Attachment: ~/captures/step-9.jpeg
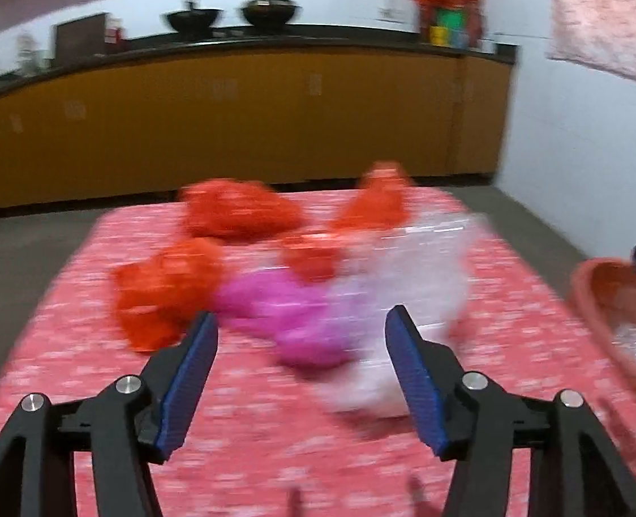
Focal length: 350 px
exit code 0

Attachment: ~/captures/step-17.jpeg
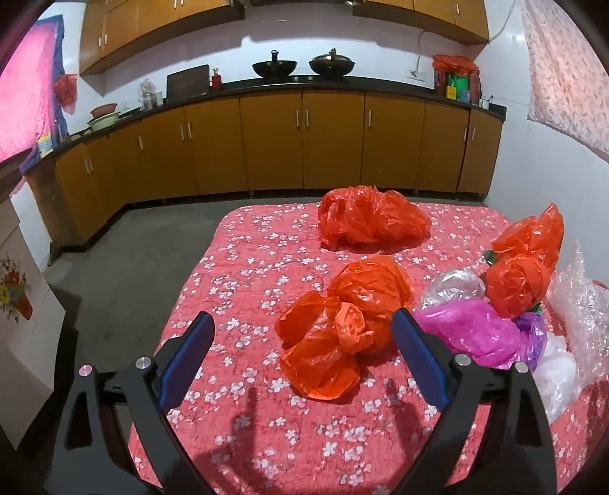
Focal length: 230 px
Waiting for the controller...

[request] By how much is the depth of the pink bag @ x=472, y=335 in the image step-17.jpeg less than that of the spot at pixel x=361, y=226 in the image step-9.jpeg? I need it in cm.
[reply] 16.5 cm
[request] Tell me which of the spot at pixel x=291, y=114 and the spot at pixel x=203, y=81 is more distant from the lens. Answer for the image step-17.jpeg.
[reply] the spot at pixel x=203, y=81
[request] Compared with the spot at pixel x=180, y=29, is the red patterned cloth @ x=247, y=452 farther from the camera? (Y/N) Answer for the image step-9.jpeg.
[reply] N
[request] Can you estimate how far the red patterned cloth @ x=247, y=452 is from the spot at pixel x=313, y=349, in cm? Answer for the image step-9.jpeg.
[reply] 8.4 cm
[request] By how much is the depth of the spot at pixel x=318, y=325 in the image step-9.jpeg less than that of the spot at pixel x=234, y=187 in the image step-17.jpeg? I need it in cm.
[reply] 127.2 cm
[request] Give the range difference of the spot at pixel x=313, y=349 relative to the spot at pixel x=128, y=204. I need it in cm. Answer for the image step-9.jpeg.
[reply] -137.0 cm
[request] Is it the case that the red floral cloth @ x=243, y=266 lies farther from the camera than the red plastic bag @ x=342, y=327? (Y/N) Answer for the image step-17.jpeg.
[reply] Y
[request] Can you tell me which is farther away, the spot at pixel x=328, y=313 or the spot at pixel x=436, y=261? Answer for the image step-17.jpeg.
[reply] the spot at pixel x=436, y=261
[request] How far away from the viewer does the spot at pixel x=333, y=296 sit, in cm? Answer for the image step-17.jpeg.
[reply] 15.3 cm
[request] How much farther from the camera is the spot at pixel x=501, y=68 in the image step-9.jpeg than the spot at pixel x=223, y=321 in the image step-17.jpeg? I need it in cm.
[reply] 130.7 cm
